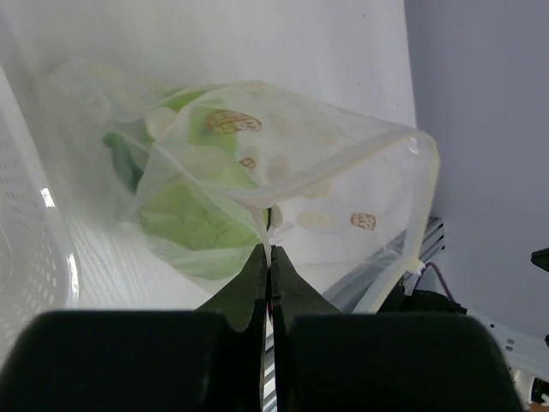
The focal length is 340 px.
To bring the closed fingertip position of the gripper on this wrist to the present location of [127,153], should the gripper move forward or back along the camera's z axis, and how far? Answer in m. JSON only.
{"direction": "forward", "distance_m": 0.147}

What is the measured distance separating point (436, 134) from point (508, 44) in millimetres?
202

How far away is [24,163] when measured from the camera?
0.193 meters

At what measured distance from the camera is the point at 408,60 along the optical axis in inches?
25.18

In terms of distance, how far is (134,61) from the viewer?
310 millimetres

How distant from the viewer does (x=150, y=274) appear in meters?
0.335

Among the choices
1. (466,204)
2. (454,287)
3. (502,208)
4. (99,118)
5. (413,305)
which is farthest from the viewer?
(454,287)

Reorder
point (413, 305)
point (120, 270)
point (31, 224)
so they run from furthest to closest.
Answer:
point (413, 305) > point (120, 270) > point (31, 224)

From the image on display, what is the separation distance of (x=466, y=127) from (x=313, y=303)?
74.0cm

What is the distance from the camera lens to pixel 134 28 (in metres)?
0.307

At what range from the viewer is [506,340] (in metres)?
0.451

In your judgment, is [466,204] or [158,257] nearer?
[158,257]

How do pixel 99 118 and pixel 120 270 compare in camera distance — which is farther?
pixel 120 270

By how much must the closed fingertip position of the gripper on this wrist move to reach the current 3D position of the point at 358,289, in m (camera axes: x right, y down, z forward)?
(0.141, 0.117, 0.417)

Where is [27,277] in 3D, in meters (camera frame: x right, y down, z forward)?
(-0.192, 0.053, 0.256)

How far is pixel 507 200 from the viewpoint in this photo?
0.679 m

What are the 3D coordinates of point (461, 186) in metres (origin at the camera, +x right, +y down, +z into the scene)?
(0.412, -0.050, 0.734)

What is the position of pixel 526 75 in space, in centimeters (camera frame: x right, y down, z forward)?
(44.6, -23.7, 58.9)

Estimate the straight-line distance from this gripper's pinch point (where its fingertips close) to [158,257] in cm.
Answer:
21.8

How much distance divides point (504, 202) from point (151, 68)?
2.319 ft

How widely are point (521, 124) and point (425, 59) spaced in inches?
8.87

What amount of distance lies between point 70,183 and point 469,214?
0.764 m

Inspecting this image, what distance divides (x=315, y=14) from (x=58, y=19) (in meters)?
0.323

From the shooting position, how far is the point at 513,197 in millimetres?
670

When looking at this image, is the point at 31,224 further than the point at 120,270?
No

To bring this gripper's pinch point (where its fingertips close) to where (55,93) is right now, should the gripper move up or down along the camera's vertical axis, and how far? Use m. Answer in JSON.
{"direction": "up", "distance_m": 0.114}

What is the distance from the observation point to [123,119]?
0.954ft
